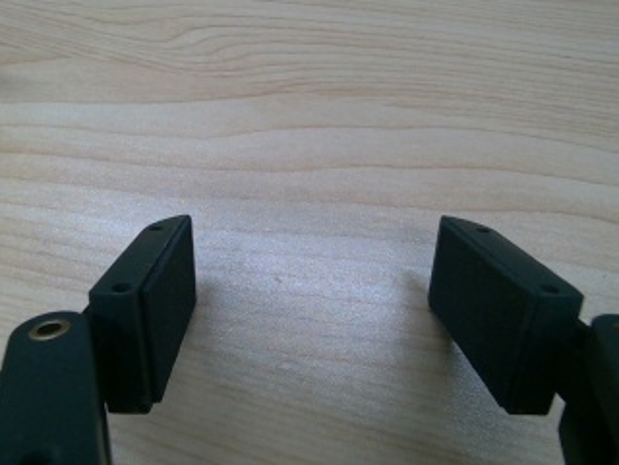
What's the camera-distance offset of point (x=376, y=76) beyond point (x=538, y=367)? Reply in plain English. by 0.08 m
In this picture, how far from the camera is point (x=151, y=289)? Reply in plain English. Somewhere near 0.07 m.
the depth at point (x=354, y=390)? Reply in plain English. It's roughly 0.10 m from the lens.
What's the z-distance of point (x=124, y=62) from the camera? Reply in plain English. About 0.15 m from the camera.
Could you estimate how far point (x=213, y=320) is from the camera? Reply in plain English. Somewhere near 0.11 m.
